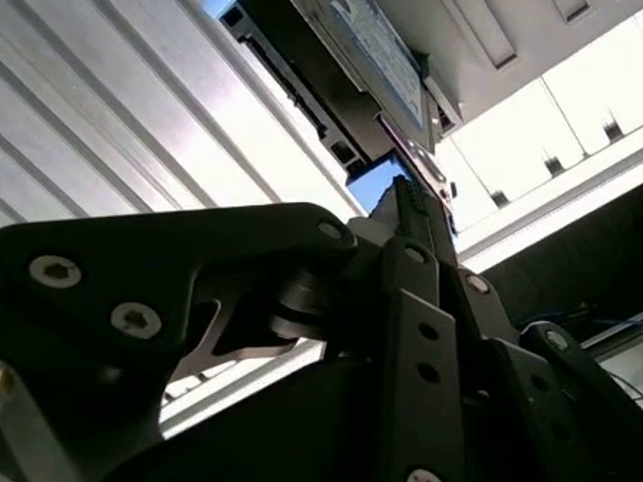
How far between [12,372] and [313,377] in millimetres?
38

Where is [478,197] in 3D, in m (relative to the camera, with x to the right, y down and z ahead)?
(0.103, -0.029, 0.365)

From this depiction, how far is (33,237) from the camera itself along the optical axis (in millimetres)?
82

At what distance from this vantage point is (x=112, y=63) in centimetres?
34.7

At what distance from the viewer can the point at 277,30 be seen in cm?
17.7

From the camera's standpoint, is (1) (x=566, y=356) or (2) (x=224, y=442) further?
(1) (x=566, y=356)

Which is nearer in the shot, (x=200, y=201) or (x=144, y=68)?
(x=144, y=68)

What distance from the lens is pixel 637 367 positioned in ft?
4.172

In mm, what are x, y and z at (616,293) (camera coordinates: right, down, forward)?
(692, 123, 1274)

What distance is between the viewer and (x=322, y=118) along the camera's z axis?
0.190 meters

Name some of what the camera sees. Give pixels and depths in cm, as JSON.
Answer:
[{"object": "disk", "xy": [345, 33], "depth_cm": 20.0}]

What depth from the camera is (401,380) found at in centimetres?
7.7

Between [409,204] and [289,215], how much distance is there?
4.7cm

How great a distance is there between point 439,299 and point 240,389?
38.8cm

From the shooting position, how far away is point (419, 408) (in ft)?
0.242

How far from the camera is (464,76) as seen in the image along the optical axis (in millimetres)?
317

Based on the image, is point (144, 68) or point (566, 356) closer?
point (566, 356)

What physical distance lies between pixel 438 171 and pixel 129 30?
220 millimetres
